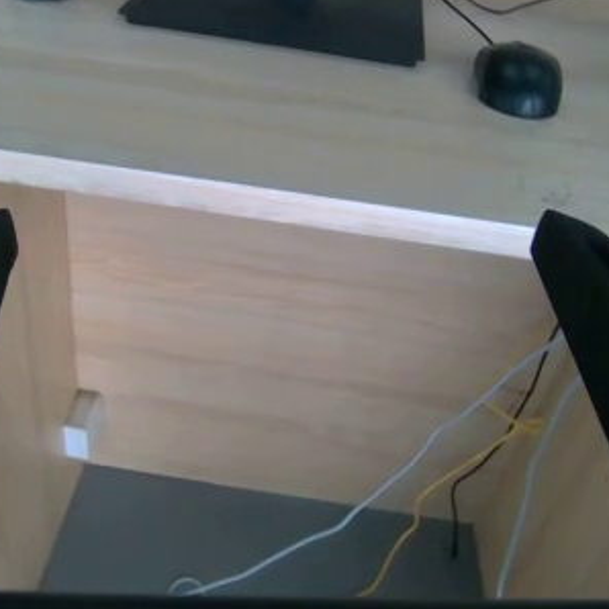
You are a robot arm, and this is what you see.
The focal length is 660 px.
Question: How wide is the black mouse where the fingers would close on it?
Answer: 52 mm

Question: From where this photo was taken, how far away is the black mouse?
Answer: 421 mm

